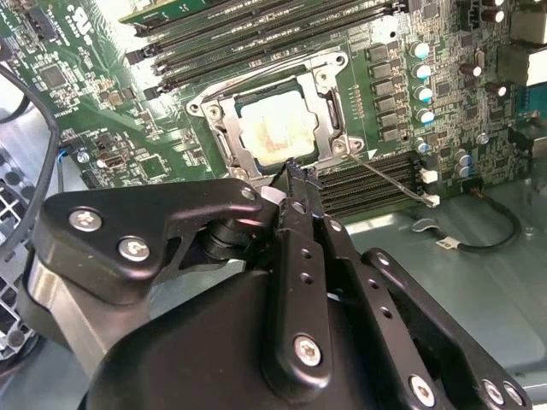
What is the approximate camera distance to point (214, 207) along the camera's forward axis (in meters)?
0.098

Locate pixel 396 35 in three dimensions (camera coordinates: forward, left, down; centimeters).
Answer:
(19.2, -7.1, -9.6)

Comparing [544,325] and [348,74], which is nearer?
[544,325]

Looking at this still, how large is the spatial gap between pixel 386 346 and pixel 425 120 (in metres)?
0.177

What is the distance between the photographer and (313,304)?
0.246ft

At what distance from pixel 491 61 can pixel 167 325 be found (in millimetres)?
230

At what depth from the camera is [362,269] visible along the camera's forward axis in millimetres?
98

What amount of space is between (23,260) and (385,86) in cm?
27.8

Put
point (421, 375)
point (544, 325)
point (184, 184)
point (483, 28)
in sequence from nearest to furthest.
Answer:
1. point (421, 375)
2. point (184, 184)
3. point (544, 325)
4. point (483, 28)

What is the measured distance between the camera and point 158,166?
0.236 m

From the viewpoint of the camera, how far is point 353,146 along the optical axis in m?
0.228

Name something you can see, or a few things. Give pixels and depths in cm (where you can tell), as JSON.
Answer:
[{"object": "silver-grey cpu cover", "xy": [321, 114], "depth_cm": 20.9}, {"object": "thin wire locking lever", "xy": [393, 181]}]

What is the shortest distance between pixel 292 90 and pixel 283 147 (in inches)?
1.43

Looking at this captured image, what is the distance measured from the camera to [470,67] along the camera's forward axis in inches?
7.71

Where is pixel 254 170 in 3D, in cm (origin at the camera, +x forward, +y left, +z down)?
(23.1, 1.2, -2.2)

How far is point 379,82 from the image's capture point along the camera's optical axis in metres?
0.204

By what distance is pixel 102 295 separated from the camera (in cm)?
6.7

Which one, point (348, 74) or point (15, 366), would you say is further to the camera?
point (15, 366)
